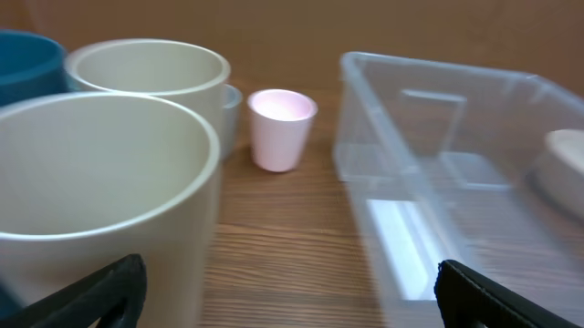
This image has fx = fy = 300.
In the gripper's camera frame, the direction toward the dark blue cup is up.
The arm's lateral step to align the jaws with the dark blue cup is 13.4 centimetres left.
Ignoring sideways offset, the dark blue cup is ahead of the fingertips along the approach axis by 8.5 centimetres.
